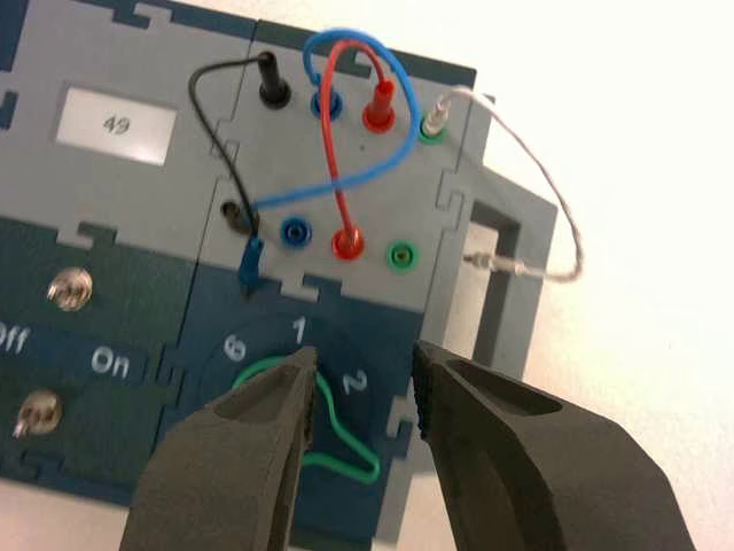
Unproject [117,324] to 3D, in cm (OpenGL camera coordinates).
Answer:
(-10.7, -2.1, -20.2)

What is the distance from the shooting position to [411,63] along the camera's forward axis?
217 mm

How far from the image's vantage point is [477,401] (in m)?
0.097

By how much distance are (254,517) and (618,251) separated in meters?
0.298

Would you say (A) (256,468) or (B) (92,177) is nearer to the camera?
(A) (256,468)

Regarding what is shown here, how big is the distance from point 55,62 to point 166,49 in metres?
0.049

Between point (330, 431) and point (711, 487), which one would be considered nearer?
point (330, 431)

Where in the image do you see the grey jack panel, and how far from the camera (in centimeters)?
(158, 189), 20.6 centimeters

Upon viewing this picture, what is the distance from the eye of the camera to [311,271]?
20.9 cm

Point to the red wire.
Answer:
[327, 138]

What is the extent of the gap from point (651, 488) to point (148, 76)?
226 mm

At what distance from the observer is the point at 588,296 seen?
1.002ft

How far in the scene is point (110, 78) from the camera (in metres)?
0.206

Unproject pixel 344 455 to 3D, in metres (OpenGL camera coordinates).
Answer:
(-0.009, -0.074, -0.201)

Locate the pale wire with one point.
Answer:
(551, 183)

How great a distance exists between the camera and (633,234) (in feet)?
1.013

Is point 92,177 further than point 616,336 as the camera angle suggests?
No

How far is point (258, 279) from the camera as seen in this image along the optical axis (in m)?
0.207

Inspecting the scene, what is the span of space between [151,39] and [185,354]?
5.46 inches

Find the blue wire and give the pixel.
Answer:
(360, 179)

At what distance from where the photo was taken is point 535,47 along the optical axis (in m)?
0.308
